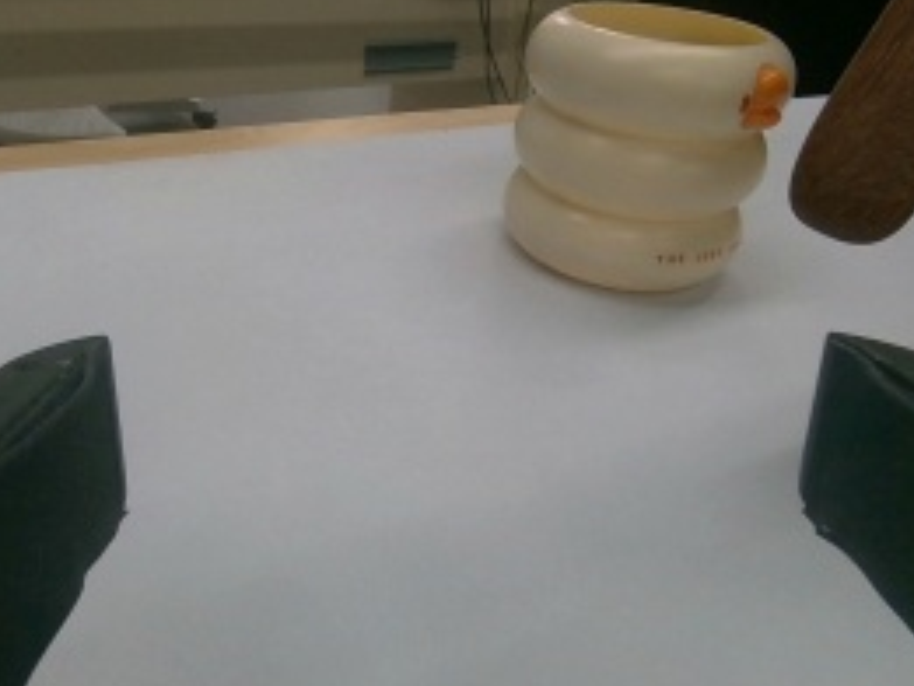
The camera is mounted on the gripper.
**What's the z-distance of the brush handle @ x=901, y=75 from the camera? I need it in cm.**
The camera is 17.8 centimeters from the brush handle @ x=901, y=75.

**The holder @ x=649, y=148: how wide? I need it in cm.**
9.6 centimeters, roughly.

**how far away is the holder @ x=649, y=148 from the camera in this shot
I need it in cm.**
28.0 centimeters.

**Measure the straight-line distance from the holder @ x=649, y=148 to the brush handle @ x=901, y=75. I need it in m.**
About 0.105 meters.

